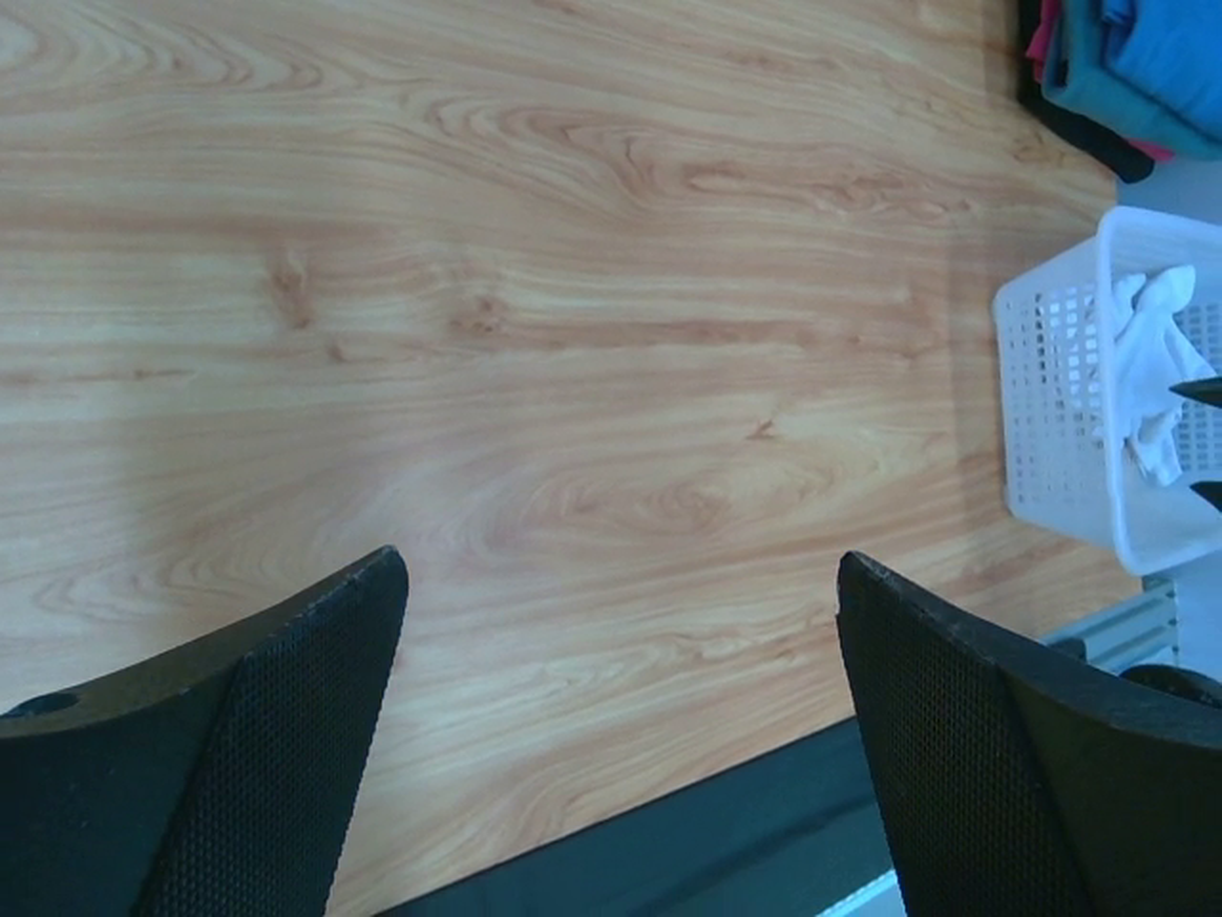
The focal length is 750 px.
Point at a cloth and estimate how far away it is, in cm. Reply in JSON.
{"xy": [1159, 42], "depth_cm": 55.0}
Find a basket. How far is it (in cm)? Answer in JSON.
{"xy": [1075, 482], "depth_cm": 54.8}
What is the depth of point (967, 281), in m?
0.597
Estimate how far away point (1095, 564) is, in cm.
70.5
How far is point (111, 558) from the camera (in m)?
0.287
